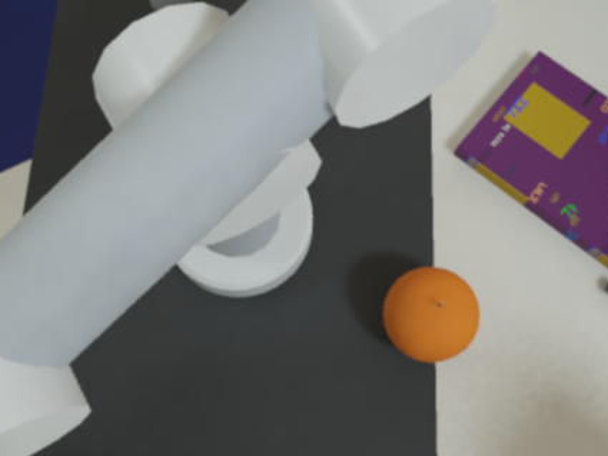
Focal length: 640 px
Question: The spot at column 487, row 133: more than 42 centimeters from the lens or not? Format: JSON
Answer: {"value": true}

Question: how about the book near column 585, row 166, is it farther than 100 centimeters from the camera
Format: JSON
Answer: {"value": false}

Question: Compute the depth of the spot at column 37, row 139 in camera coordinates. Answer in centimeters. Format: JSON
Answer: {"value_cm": 59}

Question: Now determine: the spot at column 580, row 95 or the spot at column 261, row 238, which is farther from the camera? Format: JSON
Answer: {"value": "spot at column 580, row 95"}

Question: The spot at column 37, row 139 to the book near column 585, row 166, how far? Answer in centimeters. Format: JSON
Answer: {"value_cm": 49}

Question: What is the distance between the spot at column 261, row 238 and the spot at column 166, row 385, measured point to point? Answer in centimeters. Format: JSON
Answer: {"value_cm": 15}

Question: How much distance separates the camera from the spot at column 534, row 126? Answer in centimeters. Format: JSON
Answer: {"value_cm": 58}

